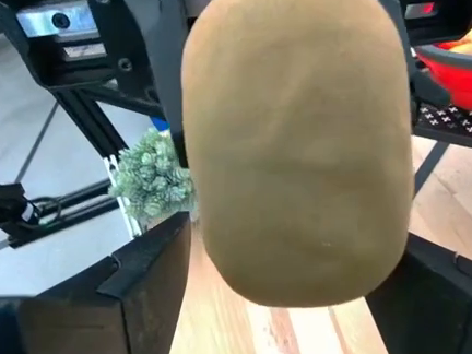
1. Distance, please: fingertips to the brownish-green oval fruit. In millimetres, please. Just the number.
51
